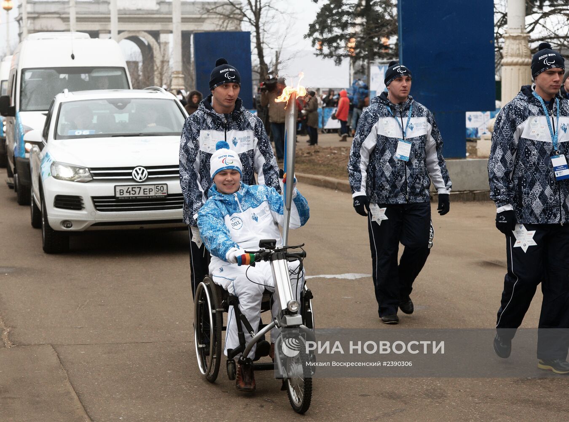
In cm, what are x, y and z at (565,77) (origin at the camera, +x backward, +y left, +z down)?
(-805, -257, -122)

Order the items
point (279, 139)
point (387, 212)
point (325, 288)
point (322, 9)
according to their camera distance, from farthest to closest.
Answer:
point (322, 9)
point (279, 139)
point (325, 288)
point (387, 212)

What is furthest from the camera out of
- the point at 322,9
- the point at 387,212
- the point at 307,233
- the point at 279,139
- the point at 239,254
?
the point at 322,9

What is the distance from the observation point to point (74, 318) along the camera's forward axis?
691cm

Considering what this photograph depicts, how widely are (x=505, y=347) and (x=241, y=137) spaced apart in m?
2.20

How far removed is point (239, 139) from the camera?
584 cm

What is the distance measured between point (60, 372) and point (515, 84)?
13.7 meters

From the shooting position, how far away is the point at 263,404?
16.1 ft

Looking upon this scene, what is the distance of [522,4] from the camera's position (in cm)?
1658

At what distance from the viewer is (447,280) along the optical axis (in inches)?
330

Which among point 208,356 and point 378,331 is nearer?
point 208,356

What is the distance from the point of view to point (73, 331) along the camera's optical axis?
21.4ft

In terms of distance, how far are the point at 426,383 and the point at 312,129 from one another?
20.5 metres

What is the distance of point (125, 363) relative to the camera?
5.71 meters

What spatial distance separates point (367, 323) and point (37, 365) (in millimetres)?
2483

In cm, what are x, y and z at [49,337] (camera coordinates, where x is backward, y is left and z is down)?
(-635, 169, 91)

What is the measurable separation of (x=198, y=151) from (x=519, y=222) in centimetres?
209

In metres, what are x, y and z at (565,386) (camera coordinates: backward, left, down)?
(-5.16, -1.65, 1.03)

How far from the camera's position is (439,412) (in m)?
4.76

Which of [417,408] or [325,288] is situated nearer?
[417,408]

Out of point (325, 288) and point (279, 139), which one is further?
point (279, 139)

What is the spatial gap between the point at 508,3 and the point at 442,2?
3.45 m

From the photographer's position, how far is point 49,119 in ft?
36.0
